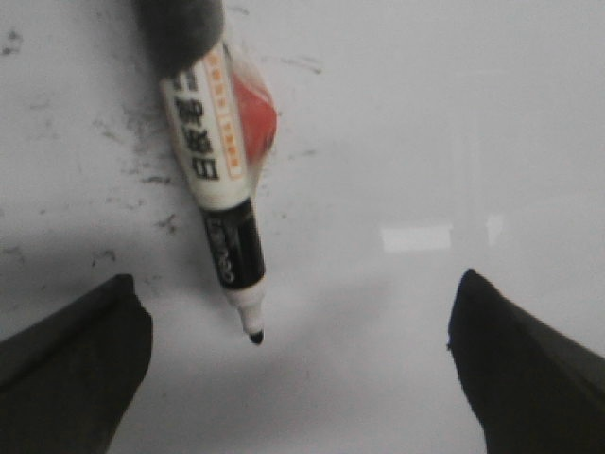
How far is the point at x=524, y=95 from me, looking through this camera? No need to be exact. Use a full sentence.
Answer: The range from the camera to the point at x=524, y=95 is 14 centimetres.
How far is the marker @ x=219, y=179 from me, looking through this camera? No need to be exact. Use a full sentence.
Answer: The range from the camera to the marker @ x=219, y=179 is 12 centimetres.
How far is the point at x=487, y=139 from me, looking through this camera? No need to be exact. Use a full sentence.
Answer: The range from the camera to the point at x=487, y=139 is 15 centimetres.
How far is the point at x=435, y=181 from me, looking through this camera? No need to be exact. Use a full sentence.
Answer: The range from the camera to the point at x=435, y=181 is 16 centimetres.
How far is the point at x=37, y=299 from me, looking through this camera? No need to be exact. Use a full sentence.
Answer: The range from the camera to the point at x=37, y=299 is 16 centimetres.
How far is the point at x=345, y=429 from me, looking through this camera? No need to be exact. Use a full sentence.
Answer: The range from the camera to the point at x=345, y=429 is 23 centimetres.
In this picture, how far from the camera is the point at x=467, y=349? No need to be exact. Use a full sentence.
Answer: From the lens, the point at x=467, y=349 is about 10 centimetres away.
